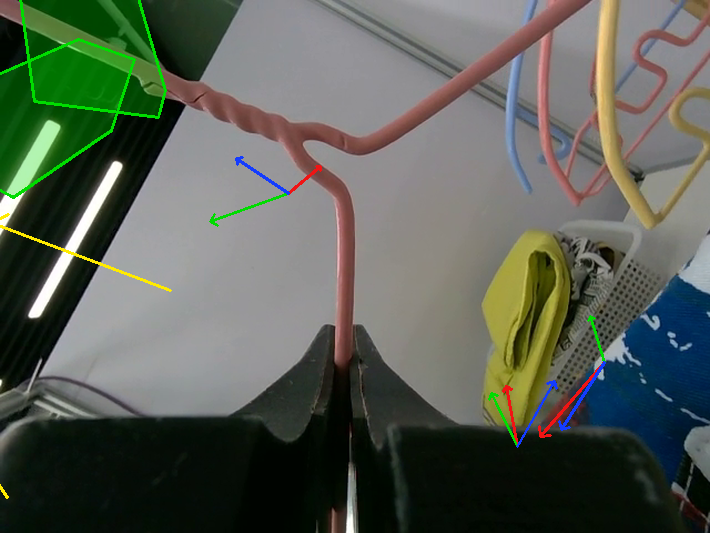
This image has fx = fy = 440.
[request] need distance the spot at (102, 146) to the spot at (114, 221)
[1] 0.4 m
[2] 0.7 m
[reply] [2]
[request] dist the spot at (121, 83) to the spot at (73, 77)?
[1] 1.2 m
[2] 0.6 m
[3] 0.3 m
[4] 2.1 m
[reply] [3]
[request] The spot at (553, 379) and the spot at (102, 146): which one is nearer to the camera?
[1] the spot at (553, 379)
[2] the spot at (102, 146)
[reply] [1]
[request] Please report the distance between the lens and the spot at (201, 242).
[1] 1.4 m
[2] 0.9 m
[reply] [2]
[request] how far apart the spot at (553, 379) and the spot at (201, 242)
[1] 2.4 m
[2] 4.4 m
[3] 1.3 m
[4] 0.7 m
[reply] [4]
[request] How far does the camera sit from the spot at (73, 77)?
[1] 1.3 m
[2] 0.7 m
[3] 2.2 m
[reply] [3]
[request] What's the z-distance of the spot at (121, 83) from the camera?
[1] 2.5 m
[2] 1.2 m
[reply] [1]
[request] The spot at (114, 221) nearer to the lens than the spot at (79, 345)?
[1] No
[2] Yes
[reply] [1]
